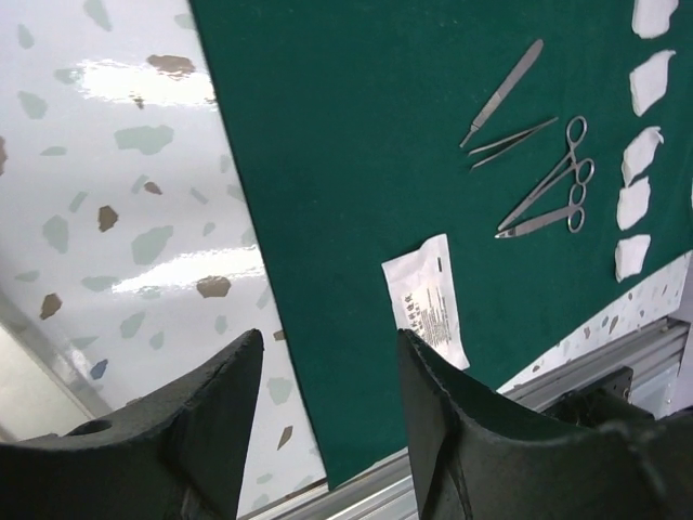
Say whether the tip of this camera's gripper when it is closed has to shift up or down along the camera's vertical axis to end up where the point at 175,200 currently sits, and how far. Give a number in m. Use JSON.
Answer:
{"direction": "up", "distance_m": 0.057}

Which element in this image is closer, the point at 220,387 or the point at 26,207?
the point at 220,387

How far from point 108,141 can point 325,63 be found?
0.123 meters

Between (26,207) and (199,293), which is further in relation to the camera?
(199,293)

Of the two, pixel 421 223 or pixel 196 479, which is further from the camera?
pixel 421 223

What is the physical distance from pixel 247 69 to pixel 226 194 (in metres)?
0.066

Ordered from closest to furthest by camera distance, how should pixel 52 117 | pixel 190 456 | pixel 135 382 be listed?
pixel 190 456 → pixel 52 117 → pixel 135 382

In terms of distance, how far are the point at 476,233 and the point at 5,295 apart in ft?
1.004

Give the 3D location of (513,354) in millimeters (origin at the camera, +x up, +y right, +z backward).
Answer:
(-91, 160, -421)

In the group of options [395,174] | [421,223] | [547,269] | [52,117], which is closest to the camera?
[52,117]

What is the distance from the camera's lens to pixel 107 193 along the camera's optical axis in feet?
0.651

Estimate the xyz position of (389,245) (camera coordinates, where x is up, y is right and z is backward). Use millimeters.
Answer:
(13, 25, -299)

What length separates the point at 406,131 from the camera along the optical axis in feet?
0.934

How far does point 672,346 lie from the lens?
0.678 m

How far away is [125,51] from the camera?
18.9cm

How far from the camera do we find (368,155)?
27.3 centimetres

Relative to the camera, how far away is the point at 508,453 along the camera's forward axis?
50 mm

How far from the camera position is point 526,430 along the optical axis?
0.210 feet

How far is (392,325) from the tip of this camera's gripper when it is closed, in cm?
17.7

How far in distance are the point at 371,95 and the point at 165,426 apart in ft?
0.781

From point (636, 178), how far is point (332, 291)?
40.2 centimetres

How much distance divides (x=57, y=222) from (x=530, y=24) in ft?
1.138

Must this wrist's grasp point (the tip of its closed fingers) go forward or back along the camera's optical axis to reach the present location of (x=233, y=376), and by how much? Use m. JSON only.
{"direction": "back", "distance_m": 0.040}

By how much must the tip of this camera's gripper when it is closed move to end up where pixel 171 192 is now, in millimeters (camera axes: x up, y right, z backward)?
(61, -84, -66)

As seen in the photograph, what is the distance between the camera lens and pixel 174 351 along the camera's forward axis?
23.4 cm

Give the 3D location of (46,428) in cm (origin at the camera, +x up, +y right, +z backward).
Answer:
(-8.2, -15.3, -20.7)

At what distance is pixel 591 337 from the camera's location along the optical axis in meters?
0.516
